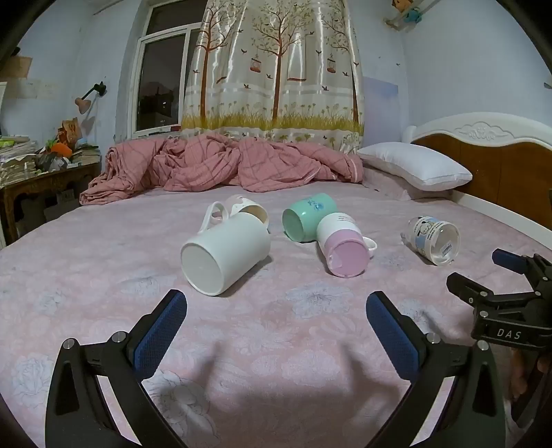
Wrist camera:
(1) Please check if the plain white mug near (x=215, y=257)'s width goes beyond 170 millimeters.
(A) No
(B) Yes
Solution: (A)
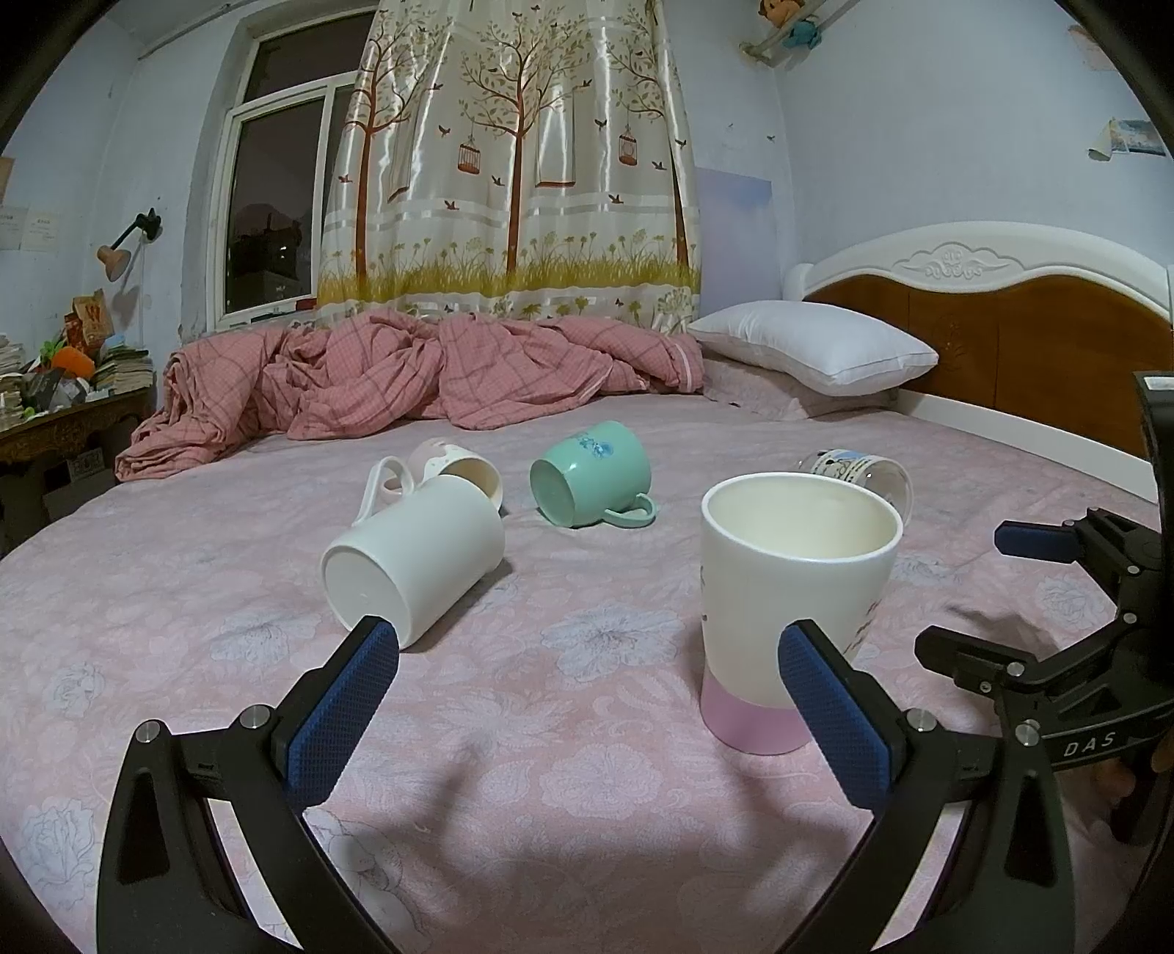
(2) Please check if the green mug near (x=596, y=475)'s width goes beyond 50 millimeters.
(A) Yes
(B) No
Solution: (A)
